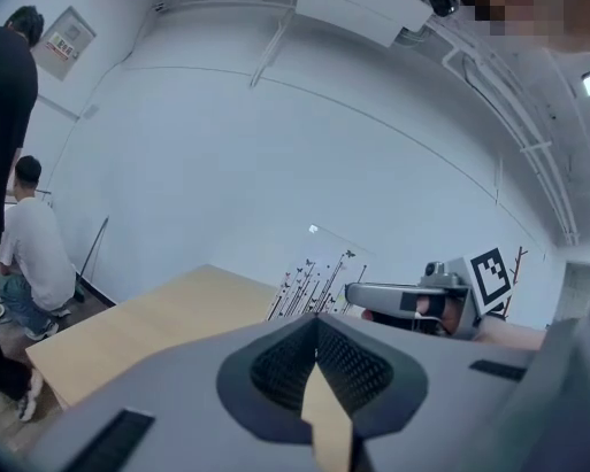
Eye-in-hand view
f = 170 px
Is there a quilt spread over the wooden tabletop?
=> No, there is no quilt on the tabletop.
Between point x=441, y=308 and point x=368, y=175, which is at greater depth?
=> point x=368, y=175
How far would I have to move to get from the spot at x=309, y=278 to point x=441, y=308 in a straight line in inches?
=> roughly 5.8 inches
Tell me if point x=351, y=206 is nearer to the camera than 30 inches.
=> no
What distance is the spot at x=309, y=278 from the camera at in inches?
=> roughly 7.7 inches
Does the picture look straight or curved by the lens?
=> The picture looks curved, with the wall and ceiling lines bending as in a wide-angle fisheye view.
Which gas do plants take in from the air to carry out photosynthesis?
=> Plants take in carbon dioxide for photosynthesis.
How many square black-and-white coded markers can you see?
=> I can see one square black-and-white coded marker.
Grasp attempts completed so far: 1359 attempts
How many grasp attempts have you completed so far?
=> 1359 attempts
